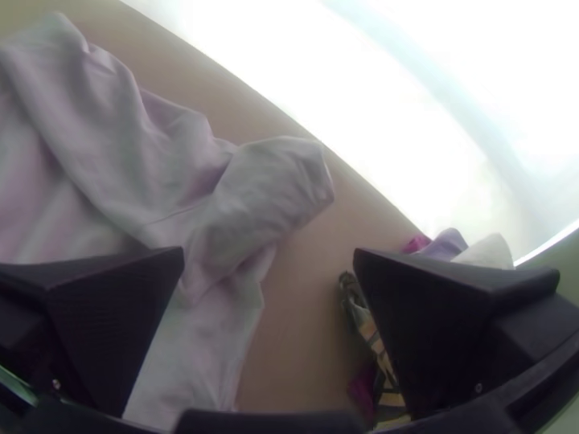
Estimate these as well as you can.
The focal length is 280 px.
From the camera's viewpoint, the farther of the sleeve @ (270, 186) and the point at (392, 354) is the sleeve @ (270, 186).
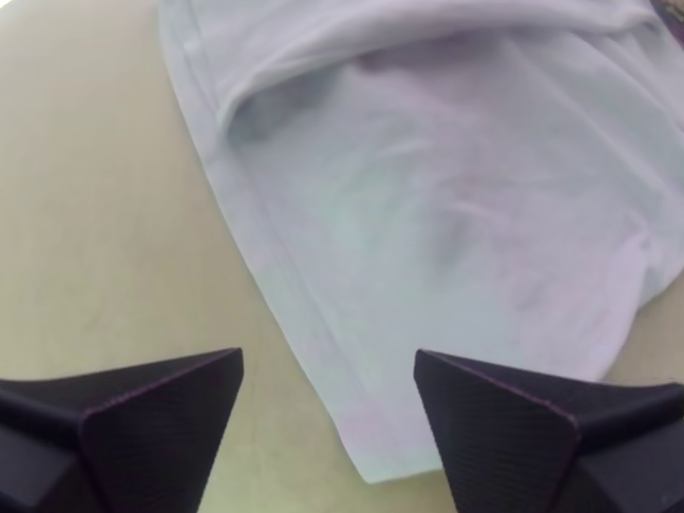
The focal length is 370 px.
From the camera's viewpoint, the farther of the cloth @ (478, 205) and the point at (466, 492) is the cloth @ (478, 205).
